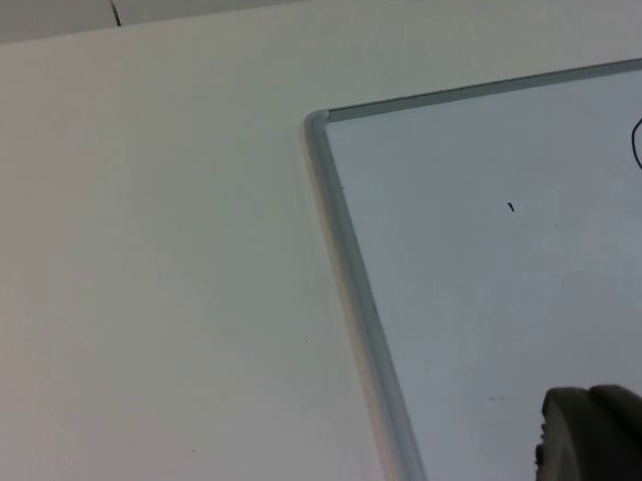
- What depth does the camera see pixel (525, 383) at?
[1] 42.7 cm [2] 92.6 cm [3] 19.7 cm [4] 200.6 cm
- [1]
- What depth does the camera see pixel (510, 116) at?
[1] 93.4 cm [2] 59.8 cm [3] 145.7 cm
- [2]
- What depth does the camera see pixel (122, 268) at?
[1] 50.5 cm [2] 21.9 cm [3] 33.3 cm [4] 14.5 cm
- [1]
- What depth does the camera see pixel (492, 328) at?
[1] 110.5 cm [2] 172.1 cm [3] 45.5 cm [4] 70.9 cm
- [3]
- What depth does the camera see pixel (244, 469) at?
[1] 18.9 cm [2] 40.1 cm
- [2]
- What depth does the camera see pixel (270, 380) at?
[1] 22.4 cm [2] 85.9 cm [3] 43.8 cm
- [3]
- From this vantage point, how far off is pixel (332, 363)?
[1] 44.4 cm [2] 22.6 cm [3] 11.5 cm [4] 5.9 cm
- [1]
- How much is the distance from pixel (525, 383) to pixel (332, 363)?
[1] 12.2 cm [2] 19.9 cm [3] 53.0 cm [4] 32.5 cm
- [1]
